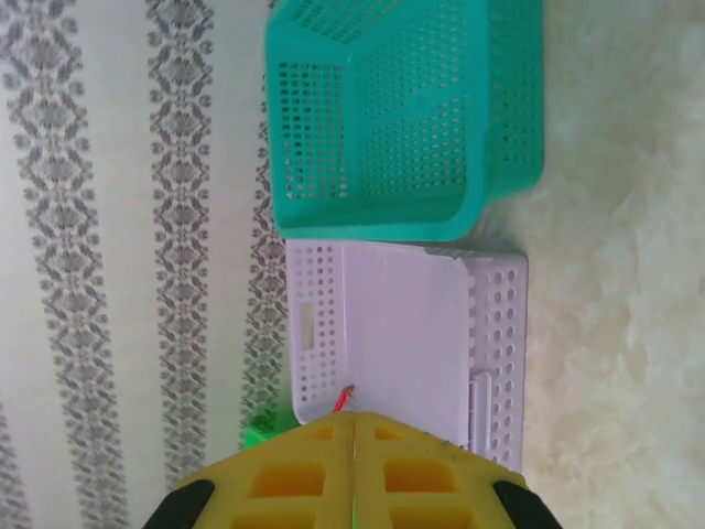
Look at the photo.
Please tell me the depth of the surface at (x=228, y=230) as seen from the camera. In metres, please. That's 0.619 m.
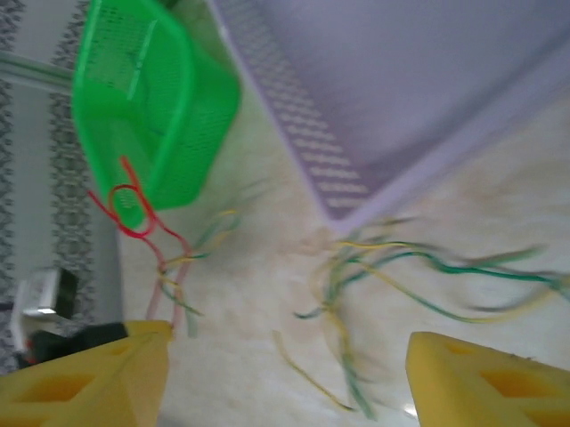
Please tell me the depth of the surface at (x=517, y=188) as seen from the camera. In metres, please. That's 0.233 m.
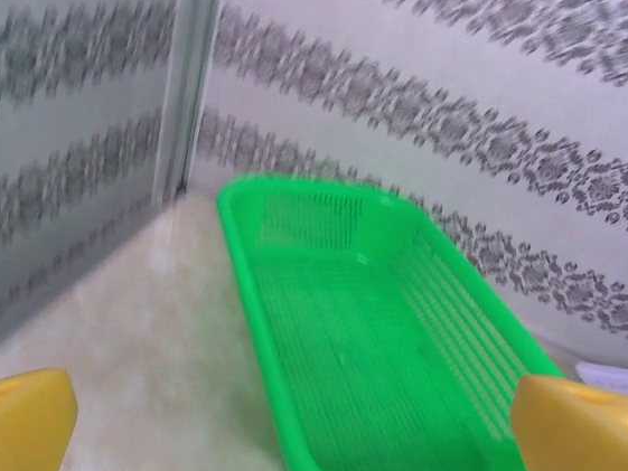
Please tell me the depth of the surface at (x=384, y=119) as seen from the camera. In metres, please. That's 0.540 m.
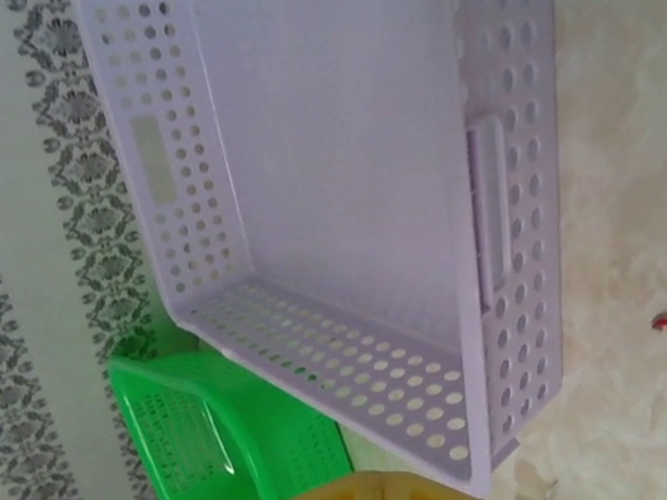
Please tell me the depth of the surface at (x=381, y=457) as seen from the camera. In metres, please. That's 0.473 m.
